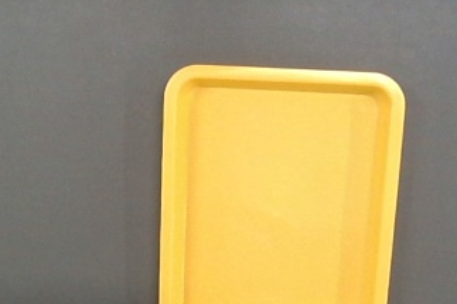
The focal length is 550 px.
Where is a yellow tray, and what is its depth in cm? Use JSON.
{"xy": [282, 159], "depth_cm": 64.0}
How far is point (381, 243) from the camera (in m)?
0.626
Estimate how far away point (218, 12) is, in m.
0.621
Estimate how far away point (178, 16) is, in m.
0.625
